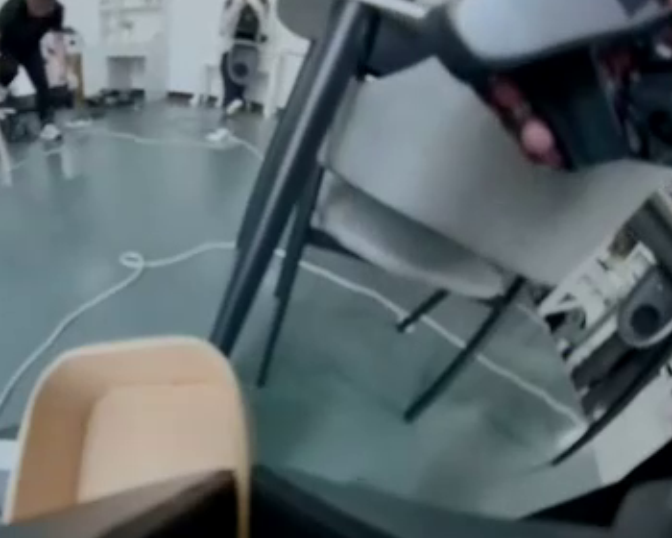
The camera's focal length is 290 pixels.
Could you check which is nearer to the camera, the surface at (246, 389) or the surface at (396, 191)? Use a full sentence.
Of the surface at (246, 389) and the surface at (396, 191), the lower depth value goes to the surface at (396, 191).
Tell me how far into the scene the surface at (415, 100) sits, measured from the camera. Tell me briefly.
The surface at (415, 100) sits 28.9 cm from the camera.
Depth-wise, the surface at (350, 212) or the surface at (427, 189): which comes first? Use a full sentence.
Out of the surface at (350, 212) and the surface at (427, 189), closest to the camera is the surface at (427, 189).
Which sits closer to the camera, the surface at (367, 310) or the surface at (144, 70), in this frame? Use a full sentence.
Between the surface at (367, 310) and the surface at (144, 70), the lens is nearest to the surface at (367, 310).
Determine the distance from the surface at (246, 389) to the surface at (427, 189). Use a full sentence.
Going straight from the surface at (246, 389) to the surface at (427, 189) covers 55.0 cm.
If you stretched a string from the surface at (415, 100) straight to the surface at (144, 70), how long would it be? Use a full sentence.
The estimated distance from the surface at (144, 70) to the surface at (415, 100) is 404.7 cm.
